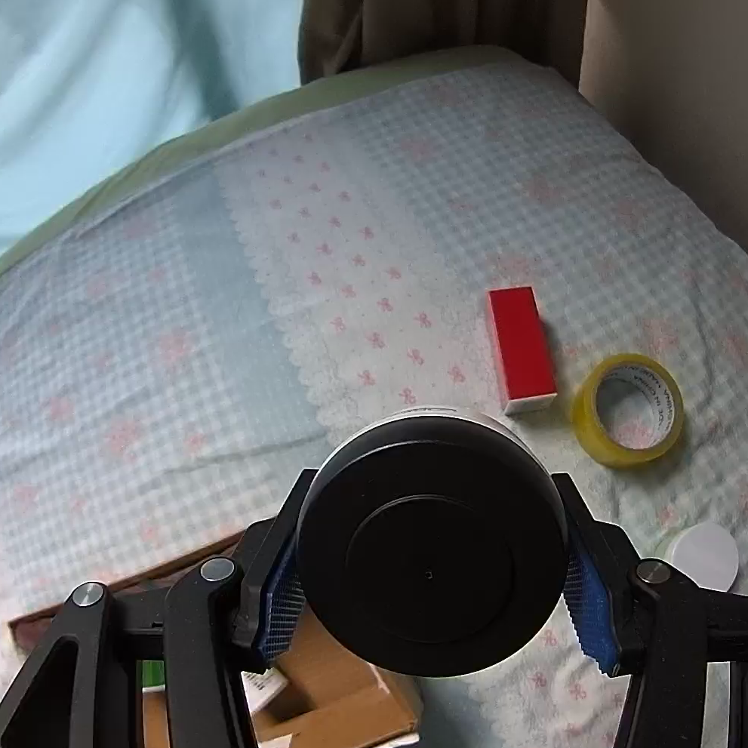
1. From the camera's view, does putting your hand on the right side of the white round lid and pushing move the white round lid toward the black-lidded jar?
yes
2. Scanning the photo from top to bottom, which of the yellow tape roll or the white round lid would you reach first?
the yellow tape roll
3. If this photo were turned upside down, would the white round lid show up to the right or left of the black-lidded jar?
left
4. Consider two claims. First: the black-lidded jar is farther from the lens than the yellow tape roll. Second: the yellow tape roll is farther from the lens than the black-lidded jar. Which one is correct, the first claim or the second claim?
the second claim
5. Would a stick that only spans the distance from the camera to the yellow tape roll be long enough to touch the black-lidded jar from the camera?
yes
